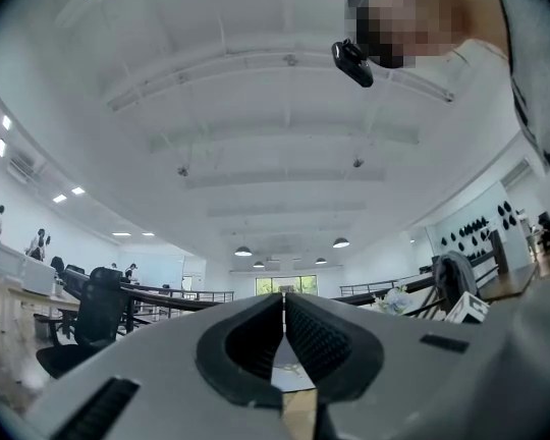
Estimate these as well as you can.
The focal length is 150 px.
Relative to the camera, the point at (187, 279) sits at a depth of 493 cm.
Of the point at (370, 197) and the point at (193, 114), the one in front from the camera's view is the point at (193, 114).
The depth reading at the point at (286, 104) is 203 cm.
